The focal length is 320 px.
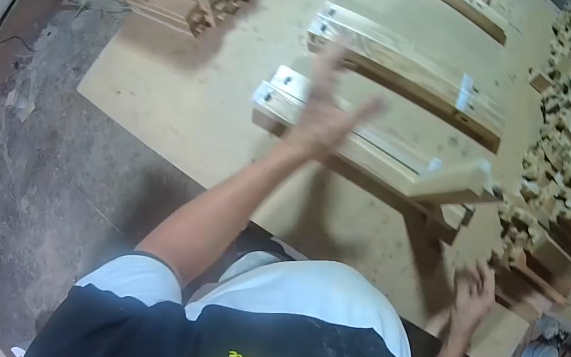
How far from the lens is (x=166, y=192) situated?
1390 mm

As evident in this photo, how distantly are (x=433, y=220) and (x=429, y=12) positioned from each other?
492 mm

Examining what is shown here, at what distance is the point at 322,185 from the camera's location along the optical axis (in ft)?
1.923

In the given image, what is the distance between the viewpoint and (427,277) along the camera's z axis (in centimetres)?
56.3

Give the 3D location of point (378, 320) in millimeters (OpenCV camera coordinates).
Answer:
(103, 158, 316)

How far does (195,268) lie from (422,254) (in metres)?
0.437

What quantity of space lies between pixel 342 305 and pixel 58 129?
1774 mm

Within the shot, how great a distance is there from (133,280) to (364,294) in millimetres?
259

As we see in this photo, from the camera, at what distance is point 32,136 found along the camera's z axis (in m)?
1.411

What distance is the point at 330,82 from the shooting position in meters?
0.385

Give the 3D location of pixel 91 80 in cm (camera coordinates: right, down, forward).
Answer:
(-45.3, -23.3, 61.3)

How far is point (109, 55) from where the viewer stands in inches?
24.39

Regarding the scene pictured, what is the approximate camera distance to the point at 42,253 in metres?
1.381

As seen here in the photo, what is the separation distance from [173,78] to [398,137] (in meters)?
0.470

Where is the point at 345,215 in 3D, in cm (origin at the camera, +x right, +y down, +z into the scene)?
(11.2, 7.0, 58.4)

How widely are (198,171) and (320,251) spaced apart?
274mm

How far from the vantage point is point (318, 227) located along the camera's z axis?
58.5 centimetres

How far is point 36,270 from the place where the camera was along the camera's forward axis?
137.0cm

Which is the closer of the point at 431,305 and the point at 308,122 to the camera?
the point at 308,122
